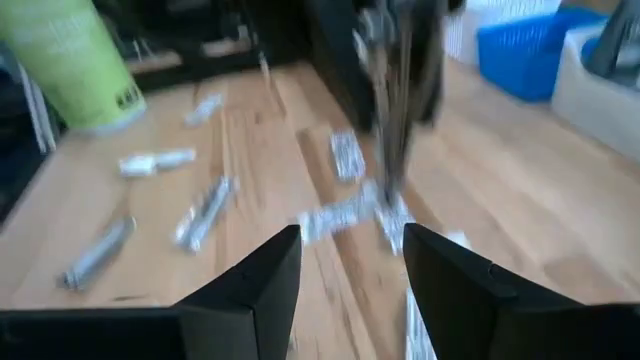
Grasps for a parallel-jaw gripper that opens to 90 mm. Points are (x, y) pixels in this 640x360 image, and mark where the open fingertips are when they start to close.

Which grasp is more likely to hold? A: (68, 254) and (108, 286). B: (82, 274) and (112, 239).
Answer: A

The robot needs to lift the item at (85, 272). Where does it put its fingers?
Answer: [[81, 254], [115, 258]]

